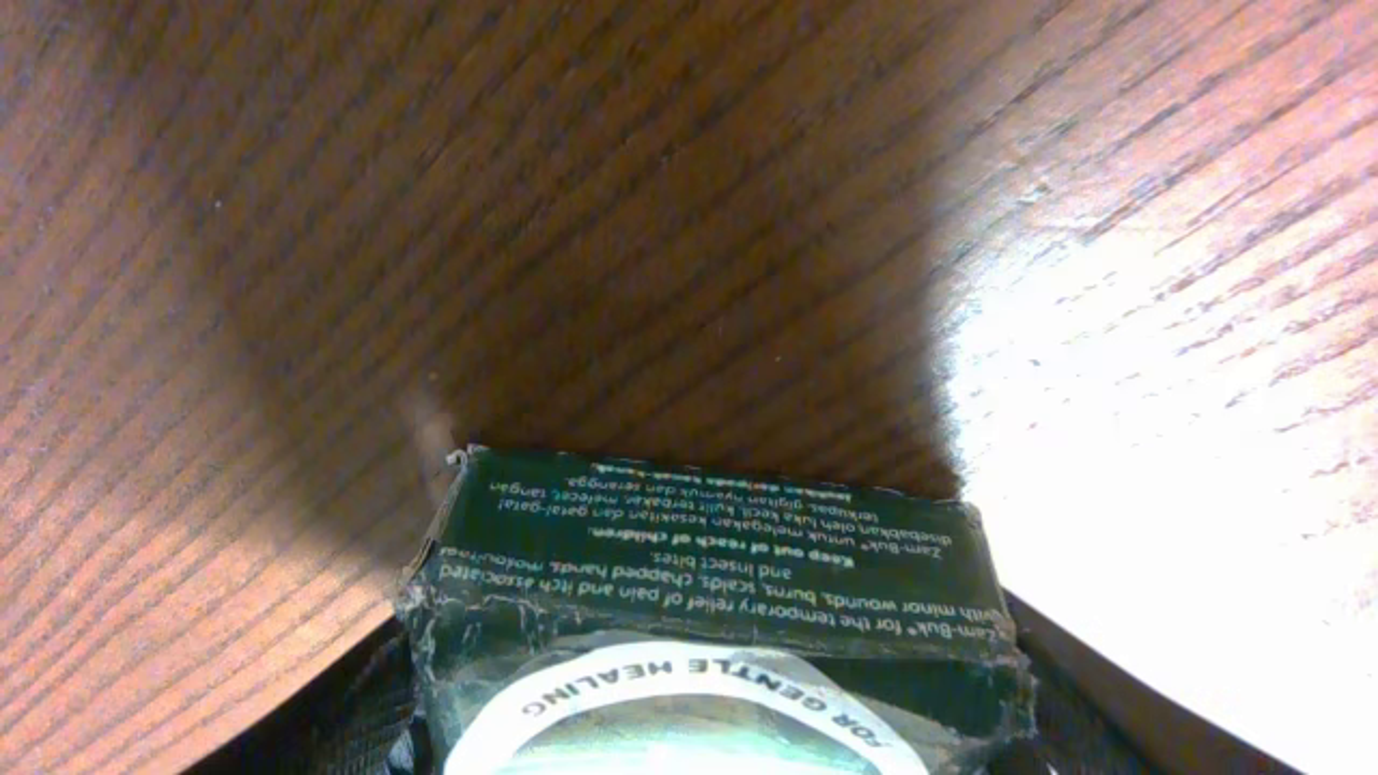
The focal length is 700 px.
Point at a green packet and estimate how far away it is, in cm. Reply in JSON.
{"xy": [672, 616], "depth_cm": 6.4}
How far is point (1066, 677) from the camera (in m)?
0.064
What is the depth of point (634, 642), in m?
0.063
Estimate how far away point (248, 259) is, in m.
0.075
